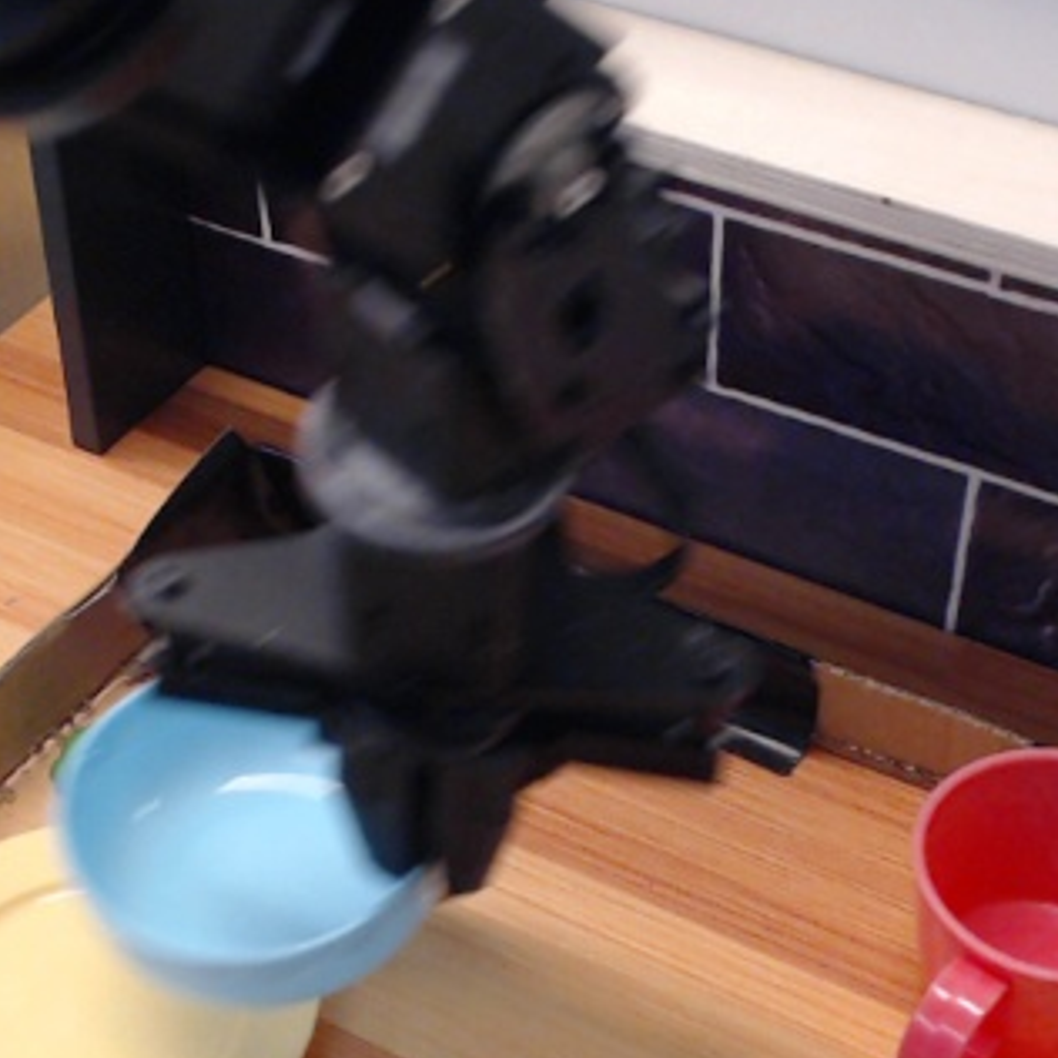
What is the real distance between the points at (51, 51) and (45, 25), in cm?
0.3
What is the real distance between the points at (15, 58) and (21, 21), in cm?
0.3
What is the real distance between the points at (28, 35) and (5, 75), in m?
0.007
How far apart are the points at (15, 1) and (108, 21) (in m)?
0.008
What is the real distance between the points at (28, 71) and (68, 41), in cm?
0.5
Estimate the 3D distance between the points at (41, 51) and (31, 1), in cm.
0.6
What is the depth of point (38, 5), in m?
0.170
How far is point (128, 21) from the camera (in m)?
0.174
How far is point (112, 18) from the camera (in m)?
0.173
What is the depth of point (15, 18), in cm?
17.3
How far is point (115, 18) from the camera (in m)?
0.173
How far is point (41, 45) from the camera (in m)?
0.173
